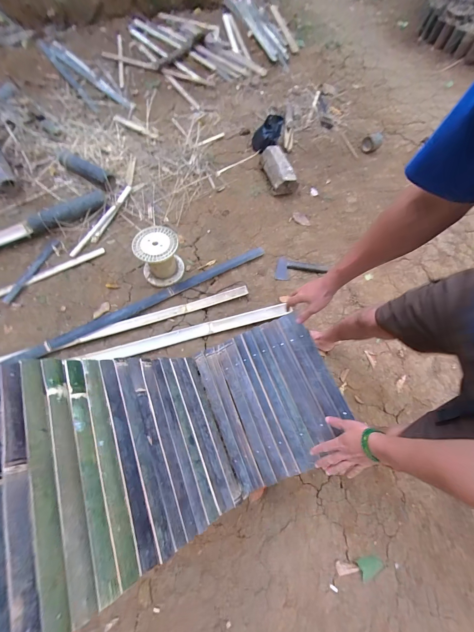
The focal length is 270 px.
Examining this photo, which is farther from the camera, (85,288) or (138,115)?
(138,115)

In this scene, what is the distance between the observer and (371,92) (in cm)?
210.8

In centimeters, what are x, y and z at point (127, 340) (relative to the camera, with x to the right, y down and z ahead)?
(-48.1, 10.9, 118.0)

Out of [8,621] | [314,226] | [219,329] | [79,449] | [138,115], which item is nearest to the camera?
[8,621]

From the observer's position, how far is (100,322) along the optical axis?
117.7 centimetres

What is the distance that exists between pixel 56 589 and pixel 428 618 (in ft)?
3.824

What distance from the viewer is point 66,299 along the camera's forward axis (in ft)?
4.219

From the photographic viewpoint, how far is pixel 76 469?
46.4 cm

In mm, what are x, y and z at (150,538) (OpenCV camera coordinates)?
(-157, 402, 485)

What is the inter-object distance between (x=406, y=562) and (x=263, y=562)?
0.497 metres

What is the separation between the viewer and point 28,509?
0.395 metres

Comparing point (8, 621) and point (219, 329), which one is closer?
point (8, 621)

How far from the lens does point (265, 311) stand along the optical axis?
1.222 m

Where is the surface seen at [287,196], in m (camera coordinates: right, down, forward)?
(0.305, -0.723, 1.615)

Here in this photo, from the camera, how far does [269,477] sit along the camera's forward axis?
0.685 m

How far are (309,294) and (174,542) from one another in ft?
1.881

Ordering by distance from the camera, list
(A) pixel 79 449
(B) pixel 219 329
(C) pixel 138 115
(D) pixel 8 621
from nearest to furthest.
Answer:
(D) pixel 8 621 → (A) pixel 79 449 → (B) pixel 219 329 → (C) pixel 138 115

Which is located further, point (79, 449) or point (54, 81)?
point (54, 81)

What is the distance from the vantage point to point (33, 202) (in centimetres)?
152.1

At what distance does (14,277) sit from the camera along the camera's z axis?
1.350 m

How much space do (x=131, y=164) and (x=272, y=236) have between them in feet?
3.331

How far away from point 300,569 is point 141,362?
875 millimetres

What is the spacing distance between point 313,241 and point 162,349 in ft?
3.218
